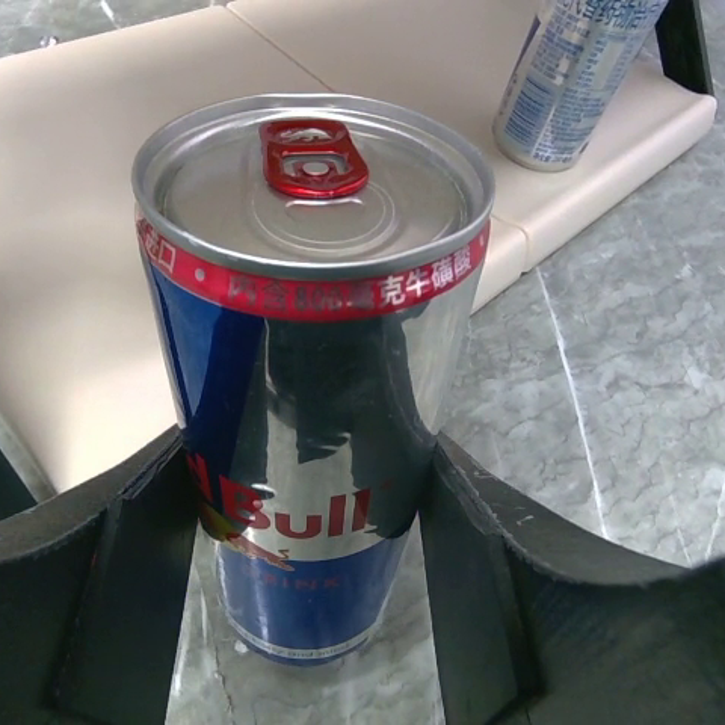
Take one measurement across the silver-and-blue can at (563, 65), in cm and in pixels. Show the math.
Physical span ≈ 5.0 cm
Edge pixels: (525, 44), (613, 93)
Apparent span = √((613 − 525)² + (93 − 44)²) = 101 px
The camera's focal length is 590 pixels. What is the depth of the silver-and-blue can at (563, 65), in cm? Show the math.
Depth = focal length × physical span ÷ apparent span = 590 × 5.0 ÷ 101 = 29.2 cm
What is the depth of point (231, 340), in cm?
7.7
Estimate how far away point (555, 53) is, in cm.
27.8
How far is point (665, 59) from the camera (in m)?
0.41
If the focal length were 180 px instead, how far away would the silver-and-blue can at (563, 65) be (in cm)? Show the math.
Depth = focal length × physical span ÷ apparent span = 180 × 5.0 ÷ 101 = 8.9 cm
